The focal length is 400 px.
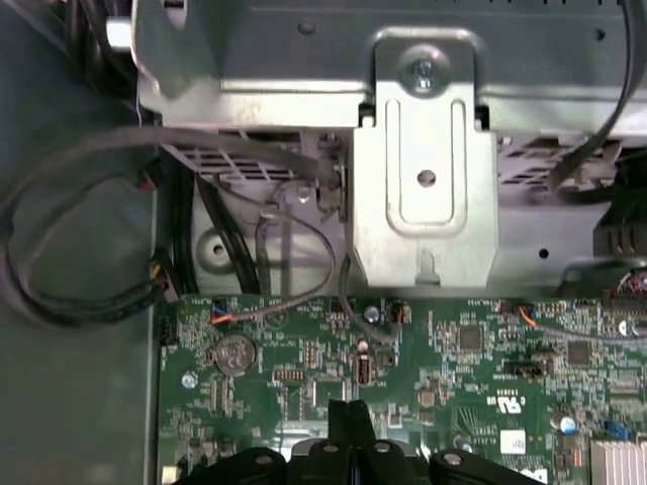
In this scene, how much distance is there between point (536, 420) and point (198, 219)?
213 millimetres

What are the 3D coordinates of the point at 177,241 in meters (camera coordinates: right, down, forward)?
(-0.081, -0.003, 0.221)

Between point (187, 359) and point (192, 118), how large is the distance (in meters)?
0.13

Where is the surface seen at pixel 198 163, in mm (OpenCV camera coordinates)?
(-58, -39, 185)

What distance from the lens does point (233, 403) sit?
20.7 centimetres

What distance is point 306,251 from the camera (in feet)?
0.74

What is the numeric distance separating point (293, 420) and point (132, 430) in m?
0.08

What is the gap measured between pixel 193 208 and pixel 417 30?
0.496 feet

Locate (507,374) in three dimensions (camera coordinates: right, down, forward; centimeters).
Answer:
(9.7, 6.7, 20.9)

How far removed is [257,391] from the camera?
20.7 centimetres

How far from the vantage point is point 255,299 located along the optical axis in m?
0.21

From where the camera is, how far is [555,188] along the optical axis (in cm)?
15.8

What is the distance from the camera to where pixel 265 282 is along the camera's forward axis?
225mm

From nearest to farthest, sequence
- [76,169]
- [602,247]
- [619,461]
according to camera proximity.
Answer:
1. [76,169]
2. [602,247]
3. [619,461]

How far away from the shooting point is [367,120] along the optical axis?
137mm

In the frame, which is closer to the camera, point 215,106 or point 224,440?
point 215,106

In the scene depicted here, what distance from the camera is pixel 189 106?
0.440 feet

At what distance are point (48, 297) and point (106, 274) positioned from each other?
0.04 m

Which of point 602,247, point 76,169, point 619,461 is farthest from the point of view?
point 619,461

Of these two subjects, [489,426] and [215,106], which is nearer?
[215,106]

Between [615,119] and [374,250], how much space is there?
0.275ft

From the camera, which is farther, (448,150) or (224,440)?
(224,440)

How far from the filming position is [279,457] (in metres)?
0.10
